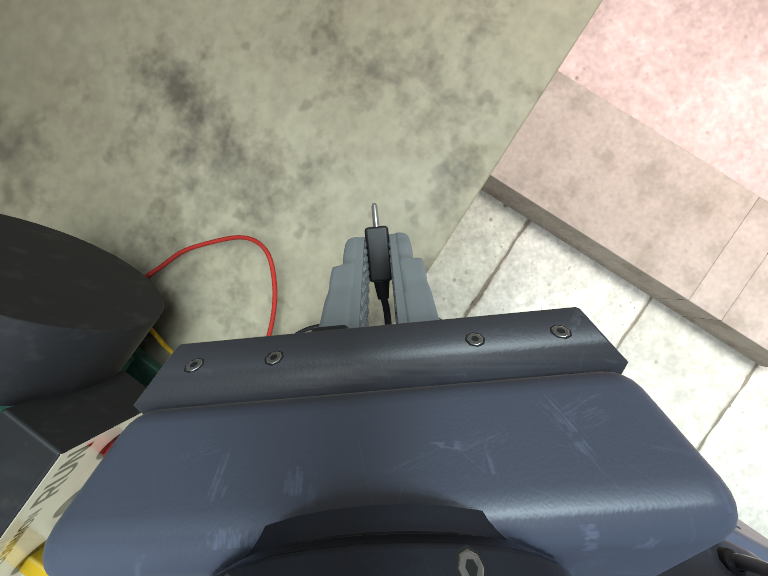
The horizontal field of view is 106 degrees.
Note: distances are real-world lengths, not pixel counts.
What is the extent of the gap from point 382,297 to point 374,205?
0.167 ft

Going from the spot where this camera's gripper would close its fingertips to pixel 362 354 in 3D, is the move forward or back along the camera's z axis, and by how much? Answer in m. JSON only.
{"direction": "back", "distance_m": 0.092}

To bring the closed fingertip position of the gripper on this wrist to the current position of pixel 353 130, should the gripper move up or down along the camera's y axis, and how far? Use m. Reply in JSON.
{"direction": "up", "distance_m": 0.123}

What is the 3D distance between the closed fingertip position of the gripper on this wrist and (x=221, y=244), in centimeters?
18.4

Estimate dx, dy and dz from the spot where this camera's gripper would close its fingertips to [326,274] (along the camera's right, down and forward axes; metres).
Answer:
(-0.050, 0.008, 0.104)

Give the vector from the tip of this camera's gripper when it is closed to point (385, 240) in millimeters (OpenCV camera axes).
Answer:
(4, -5, -7)

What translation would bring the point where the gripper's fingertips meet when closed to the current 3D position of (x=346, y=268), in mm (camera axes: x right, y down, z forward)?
(-14, 12, -33)

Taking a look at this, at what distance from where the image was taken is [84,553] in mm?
45

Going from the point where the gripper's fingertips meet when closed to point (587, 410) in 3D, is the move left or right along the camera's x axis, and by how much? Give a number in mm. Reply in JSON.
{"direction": "right", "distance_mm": 40}

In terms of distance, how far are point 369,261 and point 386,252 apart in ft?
0.034

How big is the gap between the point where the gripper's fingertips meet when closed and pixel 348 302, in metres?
0.061

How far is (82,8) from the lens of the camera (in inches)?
10.57

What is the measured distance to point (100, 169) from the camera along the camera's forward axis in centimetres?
27.1

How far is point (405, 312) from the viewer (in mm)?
102

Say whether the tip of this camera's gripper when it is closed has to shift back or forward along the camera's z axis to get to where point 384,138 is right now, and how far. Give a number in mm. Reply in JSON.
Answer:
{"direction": "forward", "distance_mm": 100}

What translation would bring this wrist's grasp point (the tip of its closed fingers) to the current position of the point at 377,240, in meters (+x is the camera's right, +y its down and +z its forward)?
(-0.001, -0.005, -0.007)

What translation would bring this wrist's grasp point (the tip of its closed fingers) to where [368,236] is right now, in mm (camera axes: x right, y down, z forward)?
(-5, -7, -7)

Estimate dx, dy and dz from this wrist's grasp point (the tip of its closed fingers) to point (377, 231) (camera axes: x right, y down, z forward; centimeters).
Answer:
(-0.1, -0.9, -0.7)

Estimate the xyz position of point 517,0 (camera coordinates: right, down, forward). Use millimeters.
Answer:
(118, -255, 256)
